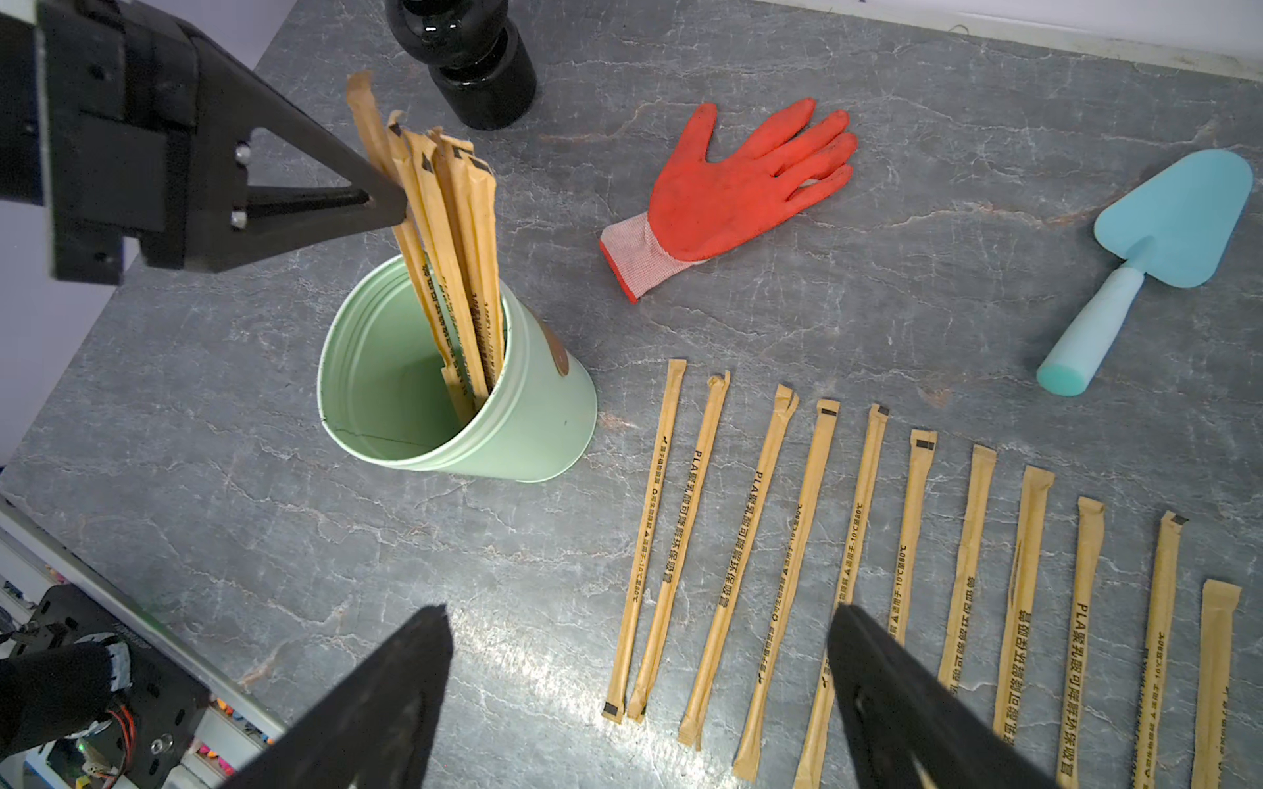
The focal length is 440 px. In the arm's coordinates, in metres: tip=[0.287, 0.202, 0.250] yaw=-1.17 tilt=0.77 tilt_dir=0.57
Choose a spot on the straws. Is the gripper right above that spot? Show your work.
Straws: at (450, 206)
Spot straight below the gripper: (689, 559)
Gap right in the image ≈ -0.080 m
Gap up in the image ≈ 0.132 m
Image right, in the arm's axes = (cos(yaw), sin(yaw)) = (cos(-1.17), sin(-1.17)) = (0.390, -0.921)
Image up, in the arm's axes = (-sin(yaw), cos(yaw)) = (0.921, 0.390)
Move = gap right × image right + gap up × image up = -0.080 × (0.390, -0.921) + 0.132 × (0.921, 0.390) = (0.090, 0.125) m
Goal = tip + move = (0.287, 0.202) + (0.090, 0.125) = (0.377, 0.327) m
Distance to move = √(0.090² + 0.125²) = 0.154 m
Lined up (within 0.02 m)? 0.154 ≥ 0.02, so no
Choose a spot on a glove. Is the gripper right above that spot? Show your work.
Glove: at (737, 177)
Spot straight below the gripper: (689, 559)
Gap right in the image ≈ 0.048 m
Gap up in the image ≈ 0.283 m
Image right, in the arm's axes = (cos(yaw), sin(yaw)) = (cos(-1.17), sin(-1.17)) = (0.390, -0.921)
Image up, in the arm's axes = (-sin(yaw), cos(yaw)) = (0.921, 0.390)
Move = gap right × image right + gap up × image up = 0.048 × (0.390, -0.921) + 0.283 × (0.921, 0.390) = (0.279, 0.066) m
Goal = tip + move = (0.287, 0.202) + (0.279, 0.066) = (0.566, 0.268) m
Distance to move = √(0.279² + 0.066²) = 0.287 m
Lined up (within 0.02 m)? 0.287 ≥ 0.02, so no
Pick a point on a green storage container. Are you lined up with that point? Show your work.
Green storage container: at (534, 425)
Spot straight below the gripper: (689, 559)
Gap right in the image ≈ -0.078 m
Gap up in the image ≈ 0.070 m
Image right, in the arm's axes = (cos(yaw), sin(yaw)) = (cos(-1.17), sin(-1.17)) = (0.390, -0.921)
Image up, in the arm's axes = (-sin(yaw), cos(yaw)) = (0.921, 0.390)
Move = gap right × image right + gap up × image up = -0.078 × (0.390, -0.921) + 0.070 × (0.921, 0.390) = (0.034, 0.099) m
Goal = tip + move = (0.287, 0.202) + (0.034, 0.099) = (0.321, 0.301) m
Distance to move = √(0.034² + 0.099²) = 0.105 m
Lined up (within 0.02 m)? 0.105 ≥ 0.02, so no
